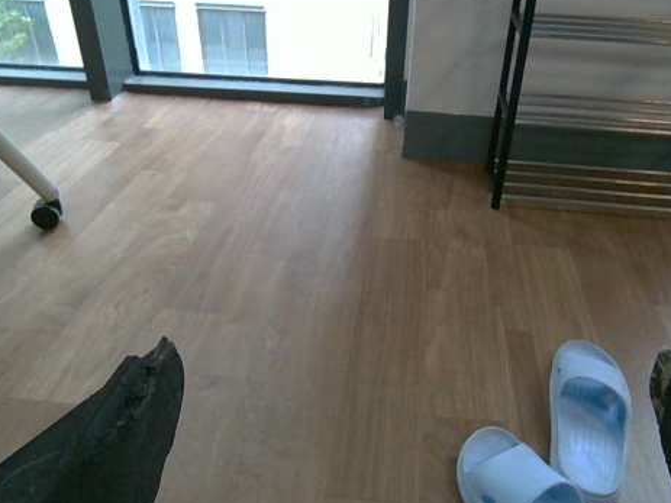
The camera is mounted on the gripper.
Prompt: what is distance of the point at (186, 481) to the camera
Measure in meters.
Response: 0.646 meters.

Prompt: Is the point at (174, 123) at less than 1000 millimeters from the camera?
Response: No.

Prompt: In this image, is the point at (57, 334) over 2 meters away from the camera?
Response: No.

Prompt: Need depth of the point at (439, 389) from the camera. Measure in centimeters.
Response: 74.9 centimeters.

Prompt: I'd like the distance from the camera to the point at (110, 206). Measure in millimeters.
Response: 1176 millimeters.

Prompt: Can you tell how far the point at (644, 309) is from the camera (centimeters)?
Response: 86.9 centimeters.

